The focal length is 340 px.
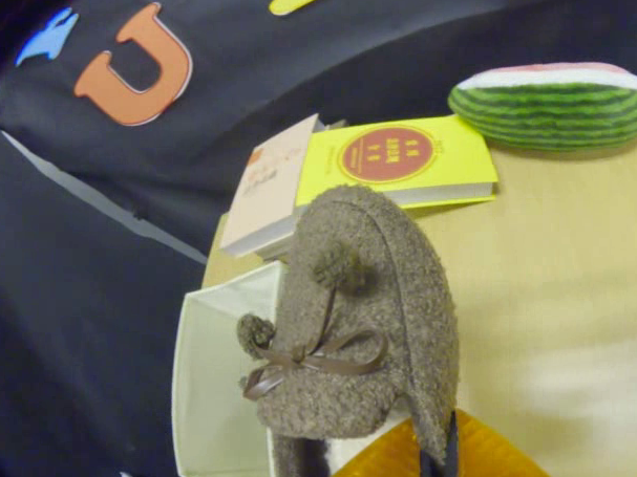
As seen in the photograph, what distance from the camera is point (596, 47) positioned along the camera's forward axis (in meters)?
0.353

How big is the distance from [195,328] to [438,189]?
36.9 centimetres

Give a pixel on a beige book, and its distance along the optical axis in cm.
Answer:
[268, 185], 54.6 cm

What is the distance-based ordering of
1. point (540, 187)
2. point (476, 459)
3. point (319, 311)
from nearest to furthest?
point (476, 459), point (319, 311), point (540, 187)

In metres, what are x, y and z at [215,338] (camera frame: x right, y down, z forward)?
(-0.145, 0.140, 0.416)

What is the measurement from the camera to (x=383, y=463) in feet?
0.279

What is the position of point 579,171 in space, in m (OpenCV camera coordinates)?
(0.335, -0.119, 0.346)

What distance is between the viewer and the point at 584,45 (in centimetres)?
36.3

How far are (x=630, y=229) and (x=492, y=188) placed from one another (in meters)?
0.194

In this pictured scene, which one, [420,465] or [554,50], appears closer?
[420,465]

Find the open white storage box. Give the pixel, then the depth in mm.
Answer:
(215, 389), 380 mm

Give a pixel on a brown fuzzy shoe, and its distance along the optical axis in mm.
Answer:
[373,316], 124 mm

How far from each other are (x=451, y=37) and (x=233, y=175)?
0.603m

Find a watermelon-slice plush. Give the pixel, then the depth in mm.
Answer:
[556,106], 301 mm

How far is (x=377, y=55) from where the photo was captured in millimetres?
514

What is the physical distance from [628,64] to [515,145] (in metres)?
0.373

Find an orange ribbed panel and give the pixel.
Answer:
(501,471)

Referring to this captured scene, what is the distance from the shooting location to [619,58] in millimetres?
346

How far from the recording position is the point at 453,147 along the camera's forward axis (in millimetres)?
434

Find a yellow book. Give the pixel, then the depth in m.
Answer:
(394, 158), 0.448 m

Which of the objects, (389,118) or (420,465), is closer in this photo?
(420,465)

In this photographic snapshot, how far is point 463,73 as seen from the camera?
0.509m

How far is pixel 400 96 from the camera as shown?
58.1 centimetres
